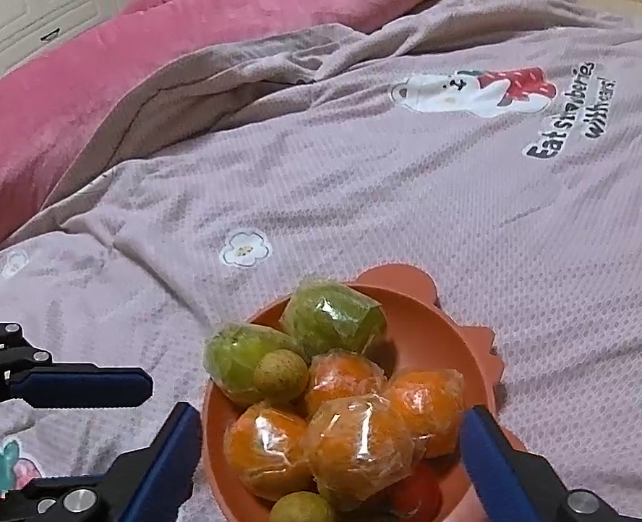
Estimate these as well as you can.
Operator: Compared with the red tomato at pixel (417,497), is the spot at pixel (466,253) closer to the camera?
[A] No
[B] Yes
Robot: A
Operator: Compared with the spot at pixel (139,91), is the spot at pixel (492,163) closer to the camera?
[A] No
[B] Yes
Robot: B
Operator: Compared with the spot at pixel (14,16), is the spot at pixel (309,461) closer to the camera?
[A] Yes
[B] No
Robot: A
